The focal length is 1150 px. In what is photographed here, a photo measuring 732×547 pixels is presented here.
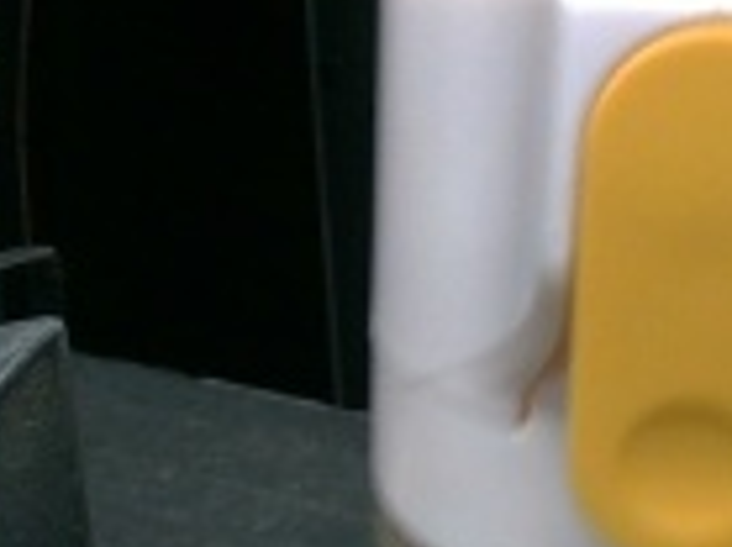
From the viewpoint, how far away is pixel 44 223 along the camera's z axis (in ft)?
5.065

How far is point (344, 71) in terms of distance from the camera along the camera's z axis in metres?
1.650

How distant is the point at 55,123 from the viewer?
1.503 metres

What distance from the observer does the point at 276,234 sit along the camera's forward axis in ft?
4.807
